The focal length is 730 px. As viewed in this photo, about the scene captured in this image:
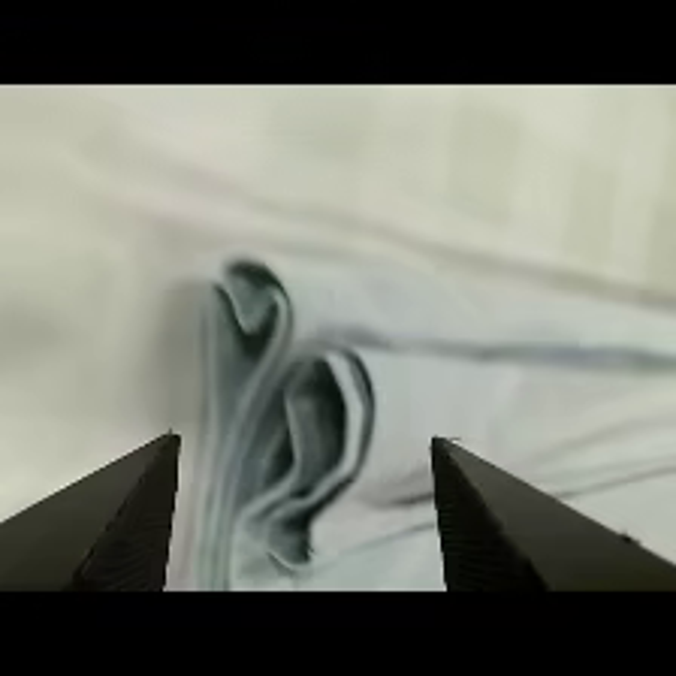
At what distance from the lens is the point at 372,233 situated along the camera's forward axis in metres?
0.235

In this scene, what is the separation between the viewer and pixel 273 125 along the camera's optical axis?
0.205m

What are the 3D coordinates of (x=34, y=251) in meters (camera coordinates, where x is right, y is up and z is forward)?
(-0.065, 0.023, 0.168)

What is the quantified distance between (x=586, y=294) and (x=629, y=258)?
3.8cm

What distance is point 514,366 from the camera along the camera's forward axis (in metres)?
0.296

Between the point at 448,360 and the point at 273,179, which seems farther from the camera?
the point at 448,360

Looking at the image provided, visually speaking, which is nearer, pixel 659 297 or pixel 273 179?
pixel 273 179

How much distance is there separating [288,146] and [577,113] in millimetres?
151

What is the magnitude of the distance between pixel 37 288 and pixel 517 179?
7.38 inches

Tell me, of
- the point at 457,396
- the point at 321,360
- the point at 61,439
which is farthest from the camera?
the point at 457,396

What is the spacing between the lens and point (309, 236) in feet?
0.718

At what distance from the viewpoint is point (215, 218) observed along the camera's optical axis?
197 mm

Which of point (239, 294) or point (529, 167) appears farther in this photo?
point (529, 167)

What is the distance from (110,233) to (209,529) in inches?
3.51

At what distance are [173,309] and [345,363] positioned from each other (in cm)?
6.5

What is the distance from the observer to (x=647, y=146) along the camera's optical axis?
0.337 metres

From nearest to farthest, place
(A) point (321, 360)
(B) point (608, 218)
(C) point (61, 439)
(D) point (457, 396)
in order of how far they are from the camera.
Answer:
(C) point (61, 439) < (A) point (321, 360) < (D) point (457, 396) < (B) point (608, 218)

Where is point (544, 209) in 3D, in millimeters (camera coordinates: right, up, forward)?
(93, 57, 293)

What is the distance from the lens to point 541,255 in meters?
0.296

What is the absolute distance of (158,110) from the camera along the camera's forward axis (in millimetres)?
182

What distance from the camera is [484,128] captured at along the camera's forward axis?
0.263 metres

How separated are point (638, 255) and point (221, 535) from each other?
246 millimetres

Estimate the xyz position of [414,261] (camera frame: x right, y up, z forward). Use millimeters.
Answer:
(34, 31, 250)
